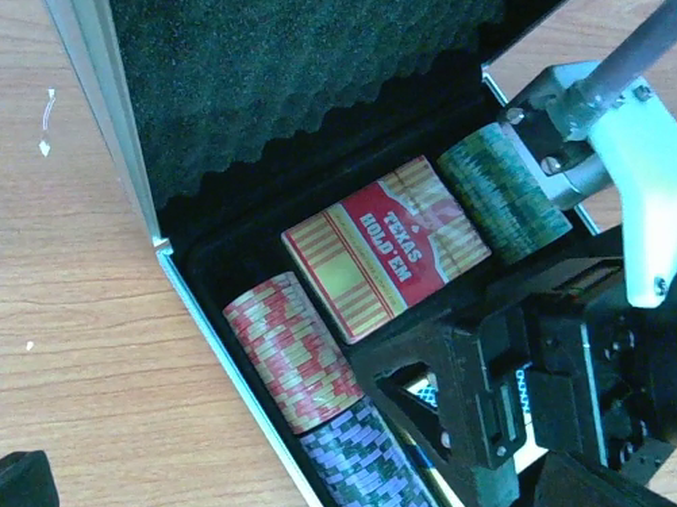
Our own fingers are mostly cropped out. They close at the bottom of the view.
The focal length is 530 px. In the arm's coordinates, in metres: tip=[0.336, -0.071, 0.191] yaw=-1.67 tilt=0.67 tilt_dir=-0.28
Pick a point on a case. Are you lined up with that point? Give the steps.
Case: at (214, 231)
Going straight down, the gripper lands at: (245, 441)
Offset right in the picture ~ -0.020 m
Offset up in the picture ~ 0.097 m
Picture right, in the arm's axes = (cos(yaw), sin(yaw)) = (cos(-1.67), sin(-1.67)) = (-0.099, -0.995)
Picture up, in the arm's axes = (-sin(yaw), cos(yaw)) = (0.995, -0.099)
Move = offset right * picture right + offset up * picture up = -0.020 * (-0.099, -0.995) + 0.097 * (0.995, -0.099) = (0.098, 0.010) m
Target = tip + move = (0.336, -0.071) + (0.098, 0.010) = (0.434, -0.061) m
Length of the move = sqrt(0.098**2 + 0.010**2) = 0.099 m
Lined up (within 0.02 m)? 0.099 >= 0.02, so no
